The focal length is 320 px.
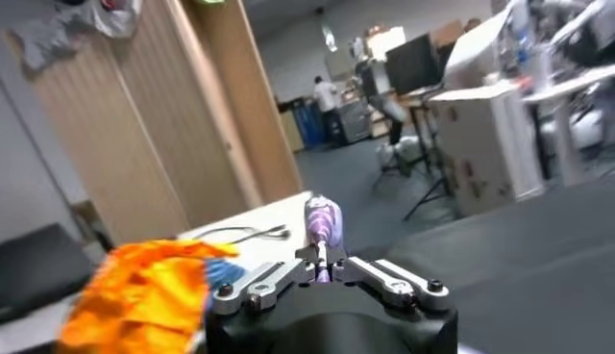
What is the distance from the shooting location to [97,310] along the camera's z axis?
1.855 feet

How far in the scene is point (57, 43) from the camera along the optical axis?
167.8 cm

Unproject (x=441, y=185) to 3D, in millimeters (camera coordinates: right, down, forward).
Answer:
(1212, 63, 2863)

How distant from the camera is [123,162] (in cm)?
197.5

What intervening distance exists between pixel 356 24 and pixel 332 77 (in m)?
1.151

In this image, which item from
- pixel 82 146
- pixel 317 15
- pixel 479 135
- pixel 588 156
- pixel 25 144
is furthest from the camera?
pixel 317 15

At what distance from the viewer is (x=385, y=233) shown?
7.943ft

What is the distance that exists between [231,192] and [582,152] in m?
2.686

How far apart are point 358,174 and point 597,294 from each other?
3.884 m

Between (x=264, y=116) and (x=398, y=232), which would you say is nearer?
(x=264, y=116)

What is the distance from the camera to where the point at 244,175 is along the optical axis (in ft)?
6.511

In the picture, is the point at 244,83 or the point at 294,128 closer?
the point at 244,83

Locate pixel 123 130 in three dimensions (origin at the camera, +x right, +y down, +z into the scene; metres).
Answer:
(-1.127, -0.291, 1.917)

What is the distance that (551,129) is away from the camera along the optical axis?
96.39 inches

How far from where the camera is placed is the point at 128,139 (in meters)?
1.936

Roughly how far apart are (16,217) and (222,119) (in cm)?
266.1

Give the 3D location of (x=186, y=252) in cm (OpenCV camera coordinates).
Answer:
(-25.1, 15.4, 65.3)

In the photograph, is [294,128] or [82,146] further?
[294,128]

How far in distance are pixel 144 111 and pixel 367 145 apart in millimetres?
4416

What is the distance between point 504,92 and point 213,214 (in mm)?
1691

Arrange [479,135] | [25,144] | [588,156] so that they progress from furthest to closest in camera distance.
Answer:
1. [25,144]
2. [588,156]
3. [479,135]

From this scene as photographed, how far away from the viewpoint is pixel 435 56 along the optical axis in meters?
2.008

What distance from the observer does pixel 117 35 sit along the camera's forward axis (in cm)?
164.4
